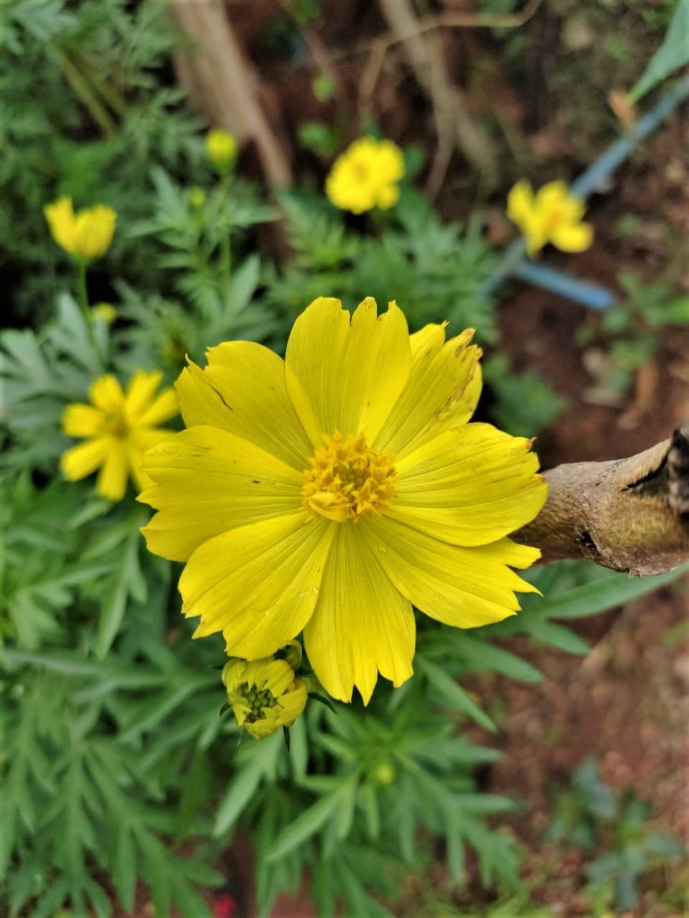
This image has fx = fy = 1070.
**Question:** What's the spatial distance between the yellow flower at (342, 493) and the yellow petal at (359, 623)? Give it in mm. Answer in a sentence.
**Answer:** Measured point to point, the yellow flower at (342, 493) and the yellow petal at (359, 623) are 19 mm apart.

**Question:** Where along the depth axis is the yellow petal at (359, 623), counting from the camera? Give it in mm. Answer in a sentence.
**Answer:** The yellow petal at (359, 623) has a depth from the camera of 157 mm.

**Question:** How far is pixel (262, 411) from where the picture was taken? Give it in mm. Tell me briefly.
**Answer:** The camera sees pixel (262, 411) at a depth of 156 mm.

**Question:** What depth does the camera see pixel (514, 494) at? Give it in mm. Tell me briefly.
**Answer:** The range from the camera to pixel (514, 494) is 150 mm.

